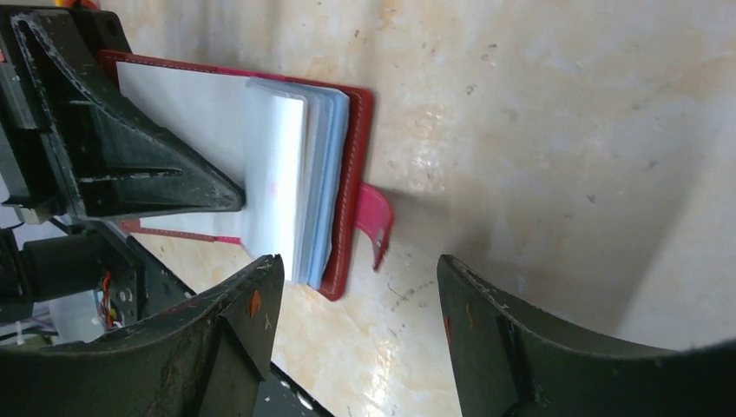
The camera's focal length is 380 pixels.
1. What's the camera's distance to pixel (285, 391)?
Its depth is about 0.235 m.
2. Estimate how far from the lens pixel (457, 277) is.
Estimated at 0.118 m.
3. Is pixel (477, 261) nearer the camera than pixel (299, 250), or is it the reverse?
The nearer one is pixel (477, 261).
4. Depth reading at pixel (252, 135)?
Depth: 0.194 m.
